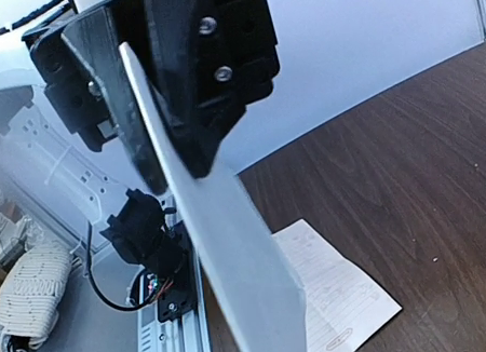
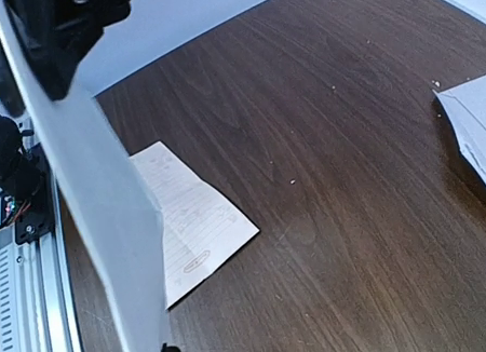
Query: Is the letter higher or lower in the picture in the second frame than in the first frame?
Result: higher
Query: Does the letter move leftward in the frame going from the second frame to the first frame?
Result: no
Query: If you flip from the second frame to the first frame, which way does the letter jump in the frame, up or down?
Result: down
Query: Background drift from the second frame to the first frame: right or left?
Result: right
